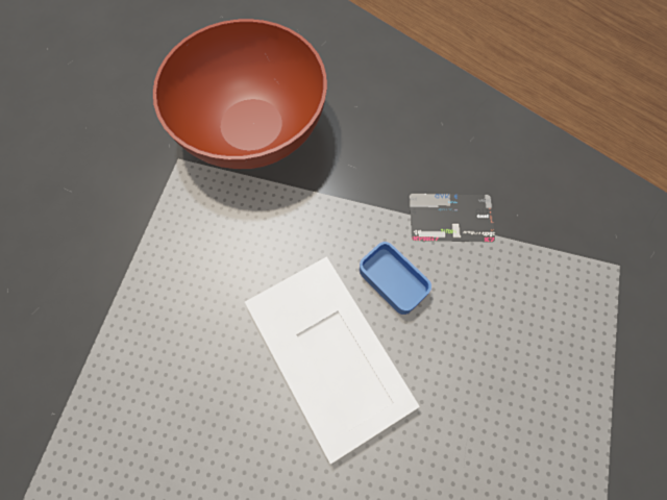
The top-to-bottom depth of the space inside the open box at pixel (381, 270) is 16 mm.
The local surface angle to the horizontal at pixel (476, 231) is 0°.
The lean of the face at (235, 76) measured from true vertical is 46°.
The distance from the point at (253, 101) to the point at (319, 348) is 295 mm.
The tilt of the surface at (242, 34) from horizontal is 76°.
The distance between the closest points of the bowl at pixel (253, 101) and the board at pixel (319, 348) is 108 mm.
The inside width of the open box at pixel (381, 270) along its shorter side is 36 mm.
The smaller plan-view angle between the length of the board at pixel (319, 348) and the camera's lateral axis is 60°.
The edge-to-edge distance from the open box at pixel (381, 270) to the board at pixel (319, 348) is 21 mm.
